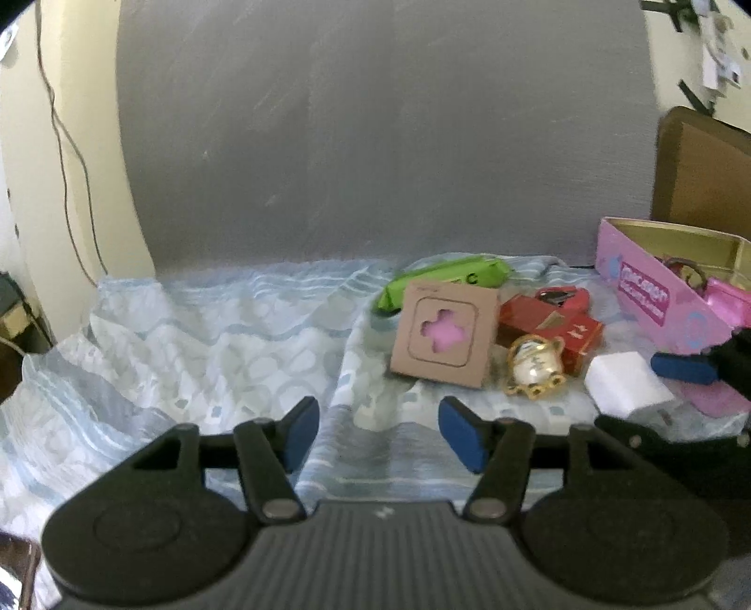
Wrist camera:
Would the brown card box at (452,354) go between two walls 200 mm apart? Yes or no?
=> Yes
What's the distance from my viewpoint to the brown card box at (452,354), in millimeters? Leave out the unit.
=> 231
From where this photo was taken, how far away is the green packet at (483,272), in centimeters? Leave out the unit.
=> 29.6
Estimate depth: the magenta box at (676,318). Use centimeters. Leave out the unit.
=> 22.0
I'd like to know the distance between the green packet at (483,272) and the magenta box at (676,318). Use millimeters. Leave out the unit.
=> 182
